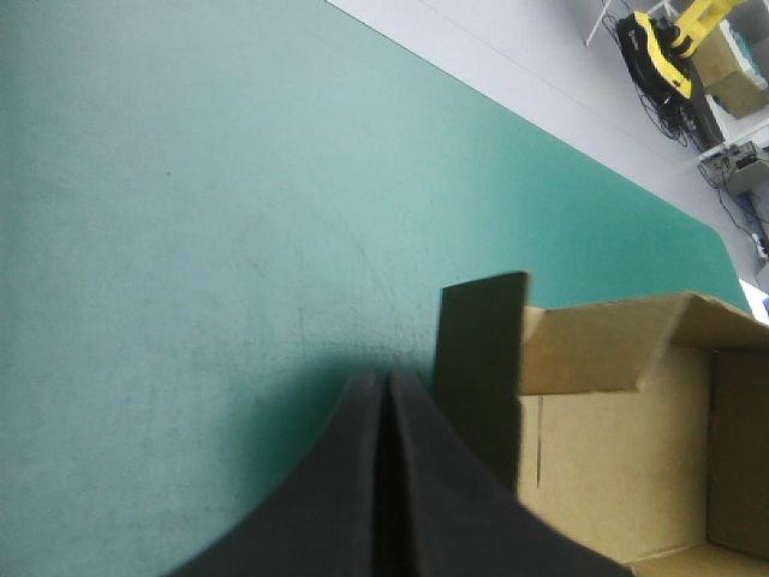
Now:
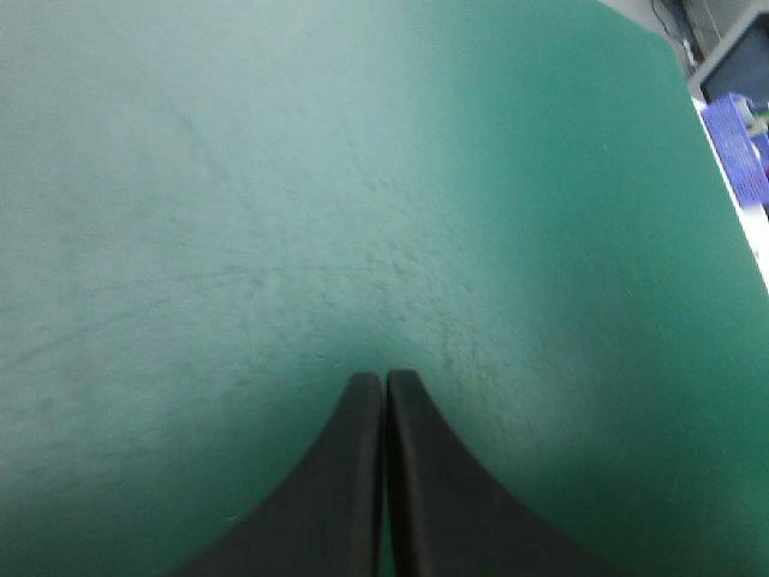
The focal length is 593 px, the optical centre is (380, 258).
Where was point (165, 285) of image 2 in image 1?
[348, 351]
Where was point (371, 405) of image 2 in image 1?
on the gripper
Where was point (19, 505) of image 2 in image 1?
[267, 459]
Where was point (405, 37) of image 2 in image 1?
[506, 215]
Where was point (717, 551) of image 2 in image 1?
out of view
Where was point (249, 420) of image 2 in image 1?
hidden
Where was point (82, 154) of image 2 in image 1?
[313, 265]
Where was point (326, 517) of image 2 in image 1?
on the gripper
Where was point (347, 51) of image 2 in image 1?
[466, 221]
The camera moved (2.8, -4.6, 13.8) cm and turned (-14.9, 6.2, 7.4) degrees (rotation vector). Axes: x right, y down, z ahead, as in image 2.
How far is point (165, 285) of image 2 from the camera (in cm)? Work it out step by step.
In image 1: (348, 351)
Lens distortion: small
With the camera's turn undone = (348, 351) rotated by (14.9, -6.2, -7.4) degrees = (286, 204)
Disparity in x = 286 - 165 = 121 px
Pixels from centre = 286 - 380 = -94 px
Depth = (focal length * move right - pixels from centre * move ahead) / disparity = (593 * 2.8 - (-94) * 13.8) / 121 = (1660.4 - (-1297.2)) / 121 = 2957.6 / 121 = 24.4 cm
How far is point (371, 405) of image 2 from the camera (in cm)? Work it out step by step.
In image 1: it moves with the camera, so can't triangulate
Depth ~ 10.0 cm
